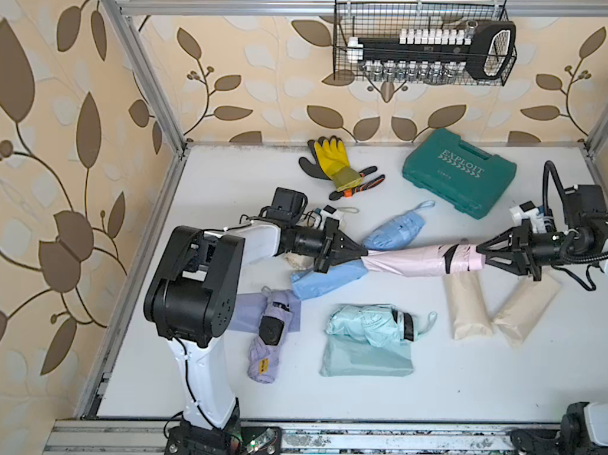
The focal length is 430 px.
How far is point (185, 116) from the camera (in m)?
1.200
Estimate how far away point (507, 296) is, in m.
0.939
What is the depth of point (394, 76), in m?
0.896
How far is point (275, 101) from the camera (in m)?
1.149
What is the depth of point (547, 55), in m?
1.041
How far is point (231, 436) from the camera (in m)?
0.662
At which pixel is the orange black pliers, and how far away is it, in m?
(336, 194), 1.106 m
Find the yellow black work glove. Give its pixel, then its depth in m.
(329, 160), 1.159 m
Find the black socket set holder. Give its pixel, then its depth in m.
(483, 49), 0.853 m
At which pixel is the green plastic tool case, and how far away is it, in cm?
(440, 164), 112.5 cm
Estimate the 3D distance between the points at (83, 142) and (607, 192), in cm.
126.1
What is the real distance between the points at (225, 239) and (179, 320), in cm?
10.9
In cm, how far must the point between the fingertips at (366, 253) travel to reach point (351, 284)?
10.3
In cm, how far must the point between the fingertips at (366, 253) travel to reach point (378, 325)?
14.4
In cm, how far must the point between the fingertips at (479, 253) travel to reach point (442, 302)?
17.3
